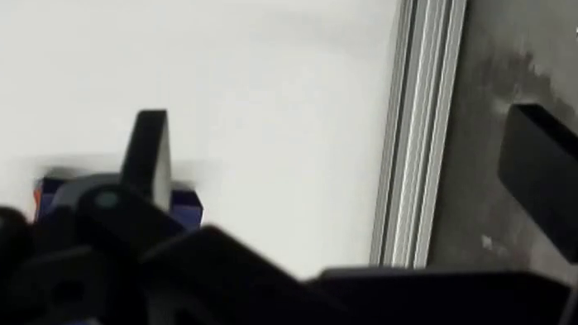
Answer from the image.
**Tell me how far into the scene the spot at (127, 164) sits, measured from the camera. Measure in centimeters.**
roughly 12.7 centimeters

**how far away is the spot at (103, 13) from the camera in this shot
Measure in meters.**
roughly 0.405 meters

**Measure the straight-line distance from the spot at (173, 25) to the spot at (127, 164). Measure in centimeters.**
roughly 31.3 centimeters

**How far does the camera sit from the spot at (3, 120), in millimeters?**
roughly 409 millimeters

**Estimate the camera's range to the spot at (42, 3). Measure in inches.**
roughly 15.5 inches

